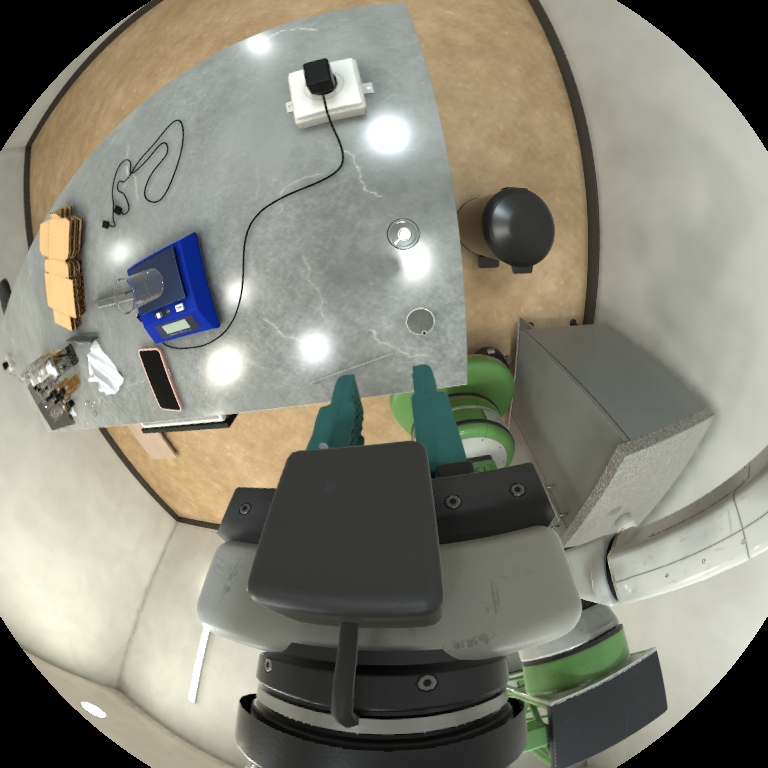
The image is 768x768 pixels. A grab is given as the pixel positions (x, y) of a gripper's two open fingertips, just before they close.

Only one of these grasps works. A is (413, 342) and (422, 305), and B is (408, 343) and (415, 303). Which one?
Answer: A

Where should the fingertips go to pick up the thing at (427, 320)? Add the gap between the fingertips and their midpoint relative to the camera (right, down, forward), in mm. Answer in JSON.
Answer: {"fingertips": [[418, 344], [425, 304]], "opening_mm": 62, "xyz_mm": [54, -84, 375]}

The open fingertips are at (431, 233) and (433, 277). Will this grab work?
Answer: No

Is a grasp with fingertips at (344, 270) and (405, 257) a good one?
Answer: No

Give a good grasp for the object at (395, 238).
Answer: [[400, 256], [403, 211]]

